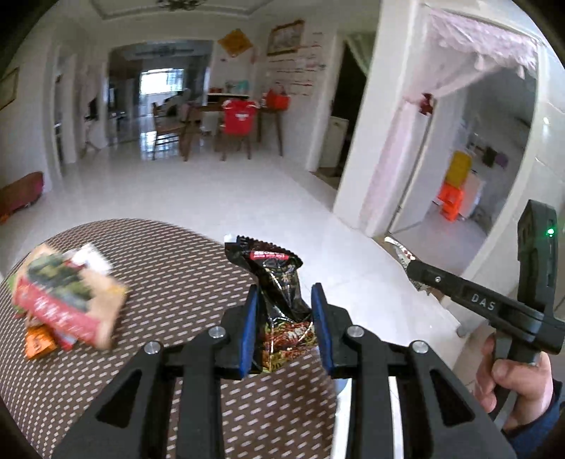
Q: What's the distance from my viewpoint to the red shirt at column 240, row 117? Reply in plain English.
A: The distance from the camera to the red shirt at column 240, row 117 is 2497 mm.
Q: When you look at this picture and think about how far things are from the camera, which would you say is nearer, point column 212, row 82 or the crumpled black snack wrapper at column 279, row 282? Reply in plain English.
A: Of point column 212, row 82 and the crumpled black snack wrapper at column 279, row 282, the one in front from the camera's view is the crumpled black snack wrapper at column 279, row 282.
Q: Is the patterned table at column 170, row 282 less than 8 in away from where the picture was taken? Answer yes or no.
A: no
